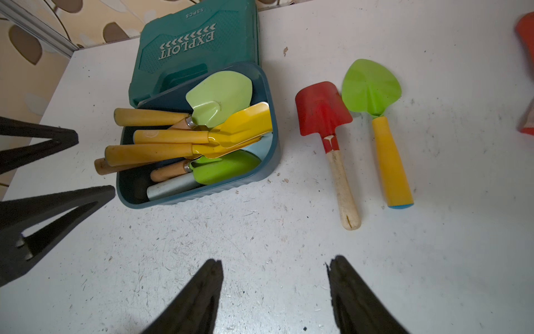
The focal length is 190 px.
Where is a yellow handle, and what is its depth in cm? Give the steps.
Location: (397, 191)
Opposite edges: (377, 117), (401, 208)
Size in the image = √((401 - 377)² + (208 - 117)²) = 94 px
True size ≈ 10.3 cm
Distance = focal length · true size / size in the image = 190 · 10.3 / 94 = 20.8 cm
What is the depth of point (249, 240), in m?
0.259
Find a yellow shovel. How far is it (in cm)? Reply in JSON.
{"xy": [249, 123], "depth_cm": 27.6}
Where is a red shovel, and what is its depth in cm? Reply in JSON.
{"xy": [321, 109], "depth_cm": 25.9}
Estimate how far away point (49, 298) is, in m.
0.325
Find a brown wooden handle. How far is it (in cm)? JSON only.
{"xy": [351, 220], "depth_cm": 21.3}
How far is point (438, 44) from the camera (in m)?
0.268
